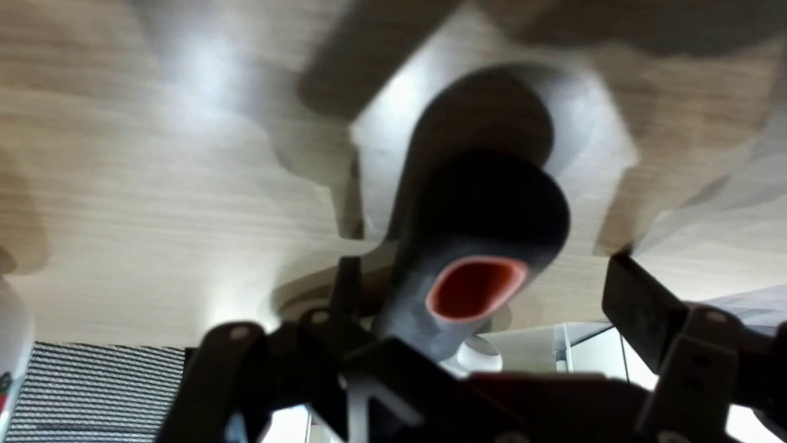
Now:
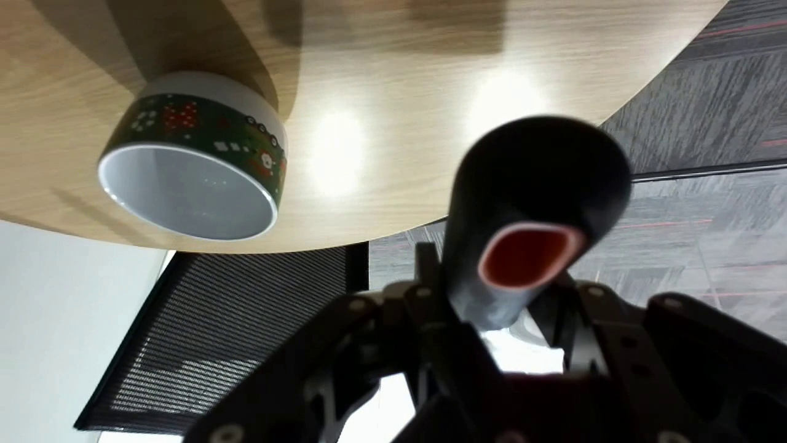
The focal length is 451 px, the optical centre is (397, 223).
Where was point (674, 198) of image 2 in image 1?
hidden
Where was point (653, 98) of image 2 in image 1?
hidden
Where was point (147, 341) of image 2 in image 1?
out of view
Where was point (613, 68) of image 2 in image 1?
[582, 304]
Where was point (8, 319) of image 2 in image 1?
out of view
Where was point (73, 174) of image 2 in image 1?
out of view
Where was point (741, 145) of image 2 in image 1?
hidden
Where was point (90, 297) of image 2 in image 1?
out of view
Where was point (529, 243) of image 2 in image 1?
on the gripper
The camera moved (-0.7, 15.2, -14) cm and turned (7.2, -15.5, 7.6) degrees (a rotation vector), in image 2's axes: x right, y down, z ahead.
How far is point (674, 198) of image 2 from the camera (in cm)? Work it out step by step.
Match in image 1: hidden, so can't triangulate
Estimated depth ≈ 174.6 cm
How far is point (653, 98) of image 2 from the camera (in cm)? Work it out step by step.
Match in image 1: hidden, so can't triangulate
Estimated depth ≈ 131.7 cm
